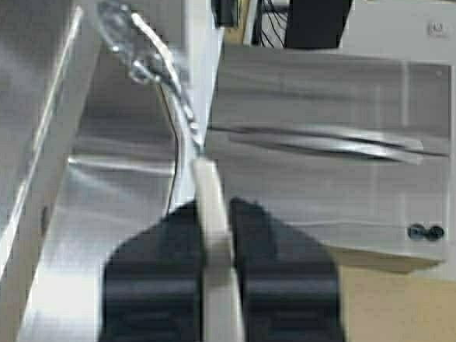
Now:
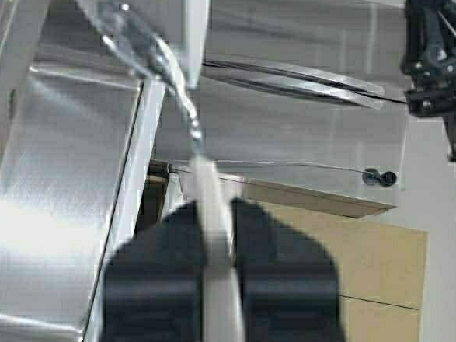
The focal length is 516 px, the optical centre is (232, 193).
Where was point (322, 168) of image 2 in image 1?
[365, 225]
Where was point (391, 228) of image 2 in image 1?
[444, 283]
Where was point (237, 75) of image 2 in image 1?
[272, 138]
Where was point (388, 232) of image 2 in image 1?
[440, 287]
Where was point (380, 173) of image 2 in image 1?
[425, 229]
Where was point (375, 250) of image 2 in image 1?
[428, 308]
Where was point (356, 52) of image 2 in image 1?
[390, 108]
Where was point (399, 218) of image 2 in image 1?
[451, 272]
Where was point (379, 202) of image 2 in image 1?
[428, 258]
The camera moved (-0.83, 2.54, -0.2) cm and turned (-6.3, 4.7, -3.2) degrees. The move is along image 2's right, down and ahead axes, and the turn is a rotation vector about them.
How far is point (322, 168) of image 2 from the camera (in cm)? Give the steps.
Same point in image 1: (365, 225)
Lens distortion: small
Without the rotation = (365, 225) rotated by (6.3, -4.7, 3.2) degrees = (320, 174)
Disparity in y = 174 − 168 = 6 px, too small to triangulate
Depth ≈ 181.6 cm
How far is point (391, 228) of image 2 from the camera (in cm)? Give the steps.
Same point in image 1: (444, 283)
Lens distortion: small
Without the rotation = (444, 283) rotated by (6.3, -4.7, 3.2) degrees = (390, 234)
Disparity in y = 234 − 228 = 6 px, too small to triangulate
Depth ≈ 207.8 cm
